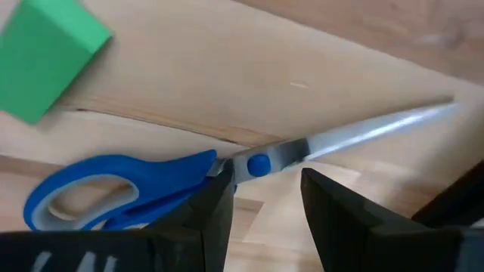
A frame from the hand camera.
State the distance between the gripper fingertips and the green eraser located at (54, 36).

91 millimetres

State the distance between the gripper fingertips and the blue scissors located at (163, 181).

48 millimetres

